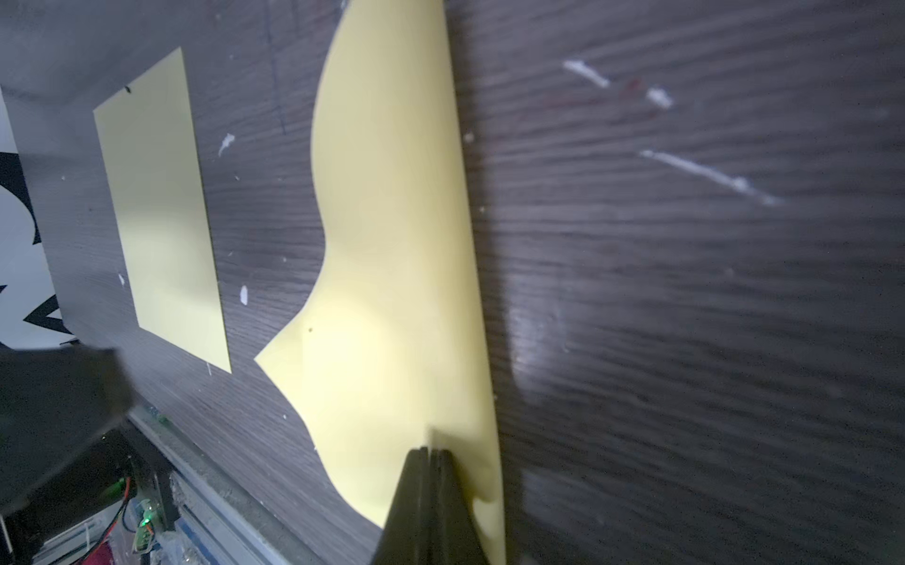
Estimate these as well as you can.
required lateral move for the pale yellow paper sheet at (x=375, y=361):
Left
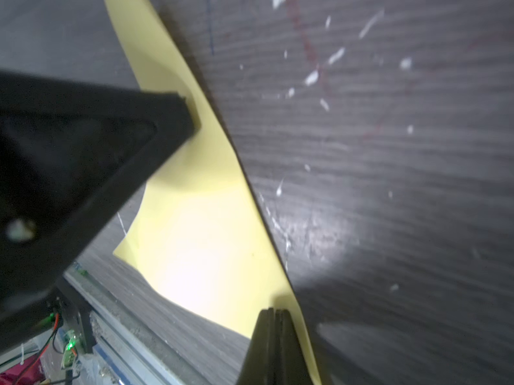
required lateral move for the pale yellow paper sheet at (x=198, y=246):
Left
